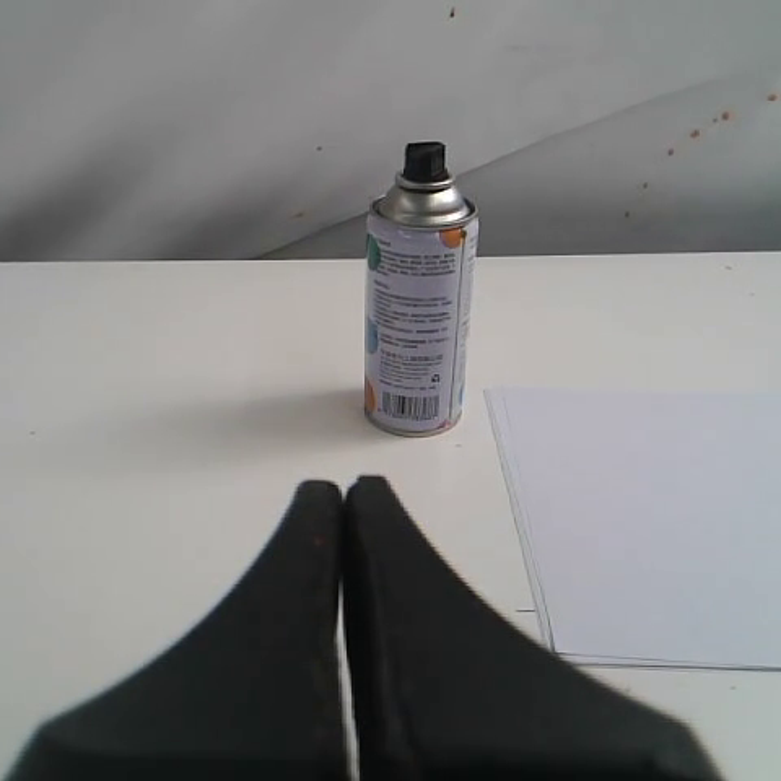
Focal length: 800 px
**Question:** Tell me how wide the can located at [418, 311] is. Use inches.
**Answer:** 2.3 in

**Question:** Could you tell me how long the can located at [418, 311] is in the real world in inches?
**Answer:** 6.5 in

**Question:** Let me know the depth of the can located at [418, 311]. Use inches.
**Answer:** 17.2 in

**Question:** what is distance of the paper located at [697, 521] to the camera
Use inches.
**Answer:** 15.8 in

